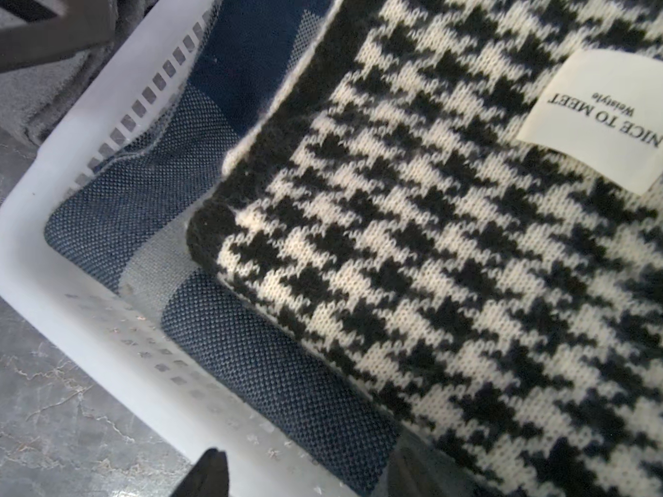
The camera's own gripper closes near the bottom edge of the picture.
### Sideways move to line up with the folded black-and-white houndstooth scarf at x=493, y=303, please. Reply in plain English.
Relative to the jaws, the side-to-side position of the folded black-and-white houndstooth scarf at x=493, y=303 is 7 cm right.

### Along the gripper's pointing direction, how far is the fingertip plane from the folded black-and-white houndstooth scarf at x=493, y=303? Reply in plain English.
Along the tool axis, the folded black-and-white houndstooth scarf at x=493, y=303 sits beyond the tool tip by 5 cm.

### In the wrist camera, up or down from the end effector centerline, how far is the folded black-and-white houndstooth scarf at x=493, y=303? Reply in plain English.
To bring the jaws onto the folded black-and-white houndstooth scarf at x=493, y=303 vertically in the wrist view, the gripper should travel 3 cm up.

